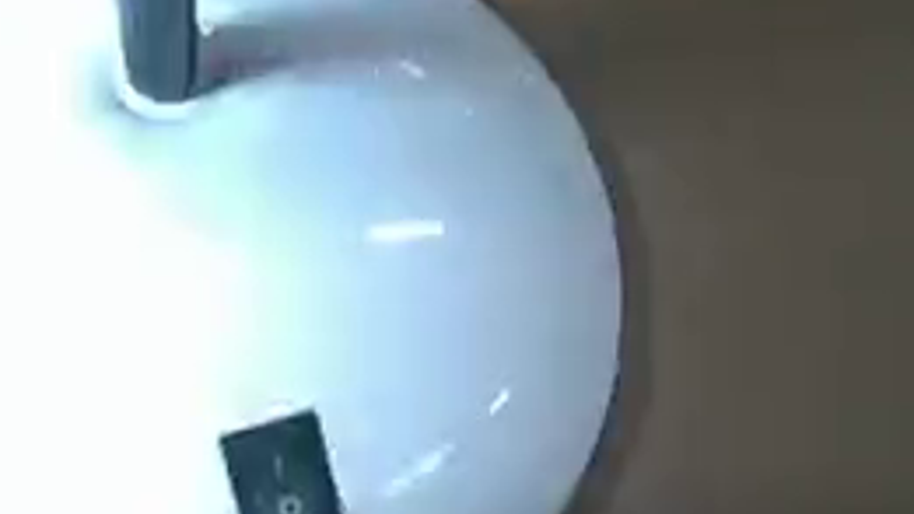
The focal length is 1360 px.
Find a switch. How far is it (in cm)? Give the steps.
Position in the image: (274, 480)
Edges: (236, 497), (331, 473)
Size in pixels = sqrt((331 - 236)^2 + (497 - 473)^2) = 98 px
Actual size ≈ 1.5 cm
Distance = focal length * actual size / size in pixels = 1360 * 1.5 / 98 = 20.8 cm
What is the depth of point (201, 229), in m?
0.229
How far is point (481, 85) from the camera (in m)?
0.242
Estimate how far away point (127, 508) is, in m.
0.221
